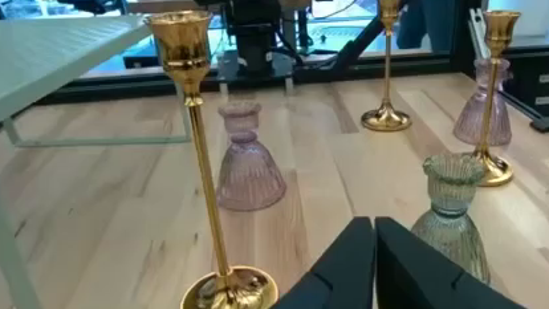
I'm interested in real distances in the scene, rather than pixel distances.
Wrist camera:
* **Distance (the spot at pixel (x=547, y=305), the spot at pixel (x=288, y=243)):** 20.0 centimetres
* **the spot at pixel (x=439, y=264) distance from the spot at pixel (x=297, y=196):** 35.3 centimetres
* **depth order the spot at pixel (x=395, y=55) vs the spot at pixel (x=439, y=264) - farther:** The spot at pixel (x=395, y=55)
